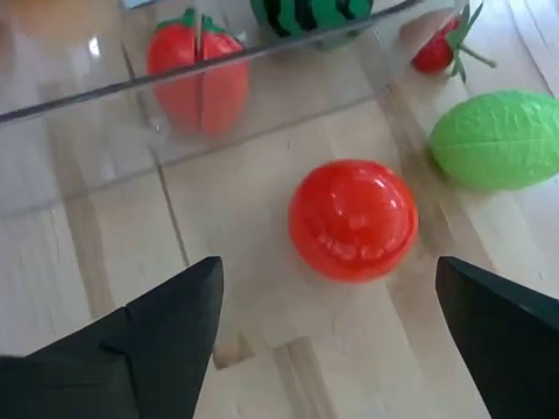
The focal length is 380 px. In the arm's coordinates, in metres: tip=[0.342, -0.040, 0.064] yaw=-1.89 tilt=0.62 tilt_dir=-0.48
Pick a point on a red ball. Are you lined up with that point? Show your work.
Red ball: pixel (354, 221)
Where the gripper would land if lowered straight down: (310, 285)
Error right in the picture ≈ 0.012 m
Error up in the picture ≈ 0.023 m
Picture right, in the arm's axes = (cos(yaw), sin(yaw)) = (cos(-1.89), sin(-1.89)) = (-0.314, -0.949)
Picture up, in the arm's axes = (-sin(yaw), cos(yaw)) = (0.949, -0.314)
Move = error right × picture right + error up × picture up = 0.012 × (-0.314, -0.949) + 0.023 × (0.949, -0.314) = (0.018, -0.019) m
Goal = tip + move = (0.342, -0.040) + (0.018, -0.019) = (0.360, -0.059) m
Length of the move = √(0.018² + (-0.019)²) = 0.026 m
Lined up (within 0.02 m)? 0.026 ≥ 0.02, so no
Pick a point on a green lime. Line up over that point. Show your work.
Green lime: pixel (507, 139)
Where the gripper would land if lowered straight down: (310, 285)
Error right in the picture ≈ 0.082 m
Error up in the picture ≈ 0.062 m
Picture right, in the arm's axes = (cos(yaw), sin(yaw)) = (cos(-1.89), sin(-1.89)) = (-0.314, -0.949)
Picture up, in the arm's axes = (-sin(yaw), cos(yaw)) = (0.949, -0.314)
Move = error right × picture right + error up × picture up = 0.082 × (-0.314, -0.949) + 0.062 × (0.949, -0.314) = (0.033, -0.097) m
Goal = tip + move = (0.342, -0.040) + (0.033, -0.097) = (0.375, -0.137) m
Length of the move = √(0.033² + (-0.097)²) = 0.102 m
Lined up already (within 0.02 m)? 0.102 ≥ 0.02, so no
